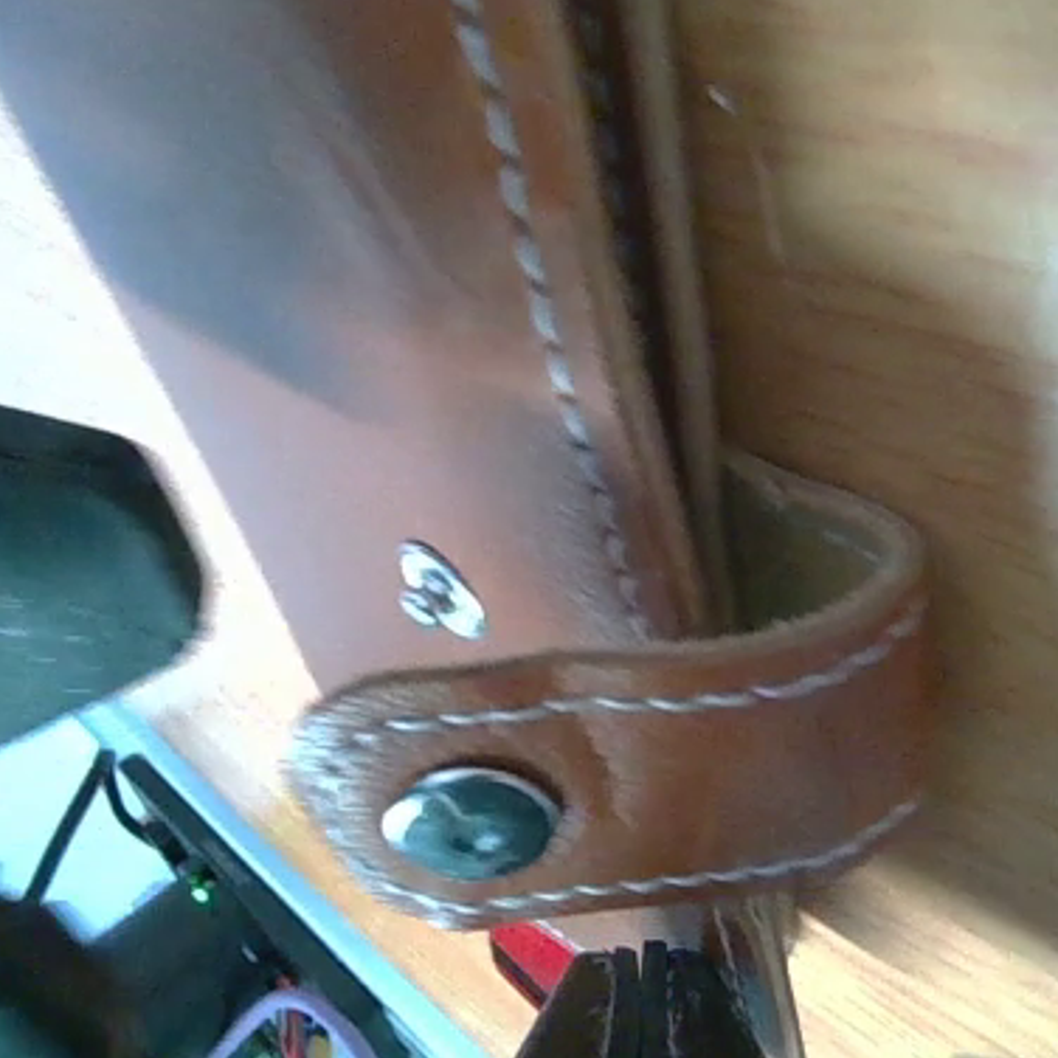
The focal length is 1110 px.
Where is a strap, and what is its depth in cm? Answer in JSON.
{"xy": [738, 763], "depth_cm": 6.5}
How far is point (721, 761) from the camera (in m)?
0.065
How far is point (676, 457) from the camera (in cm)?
7.0
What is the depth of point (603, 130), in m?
0.058
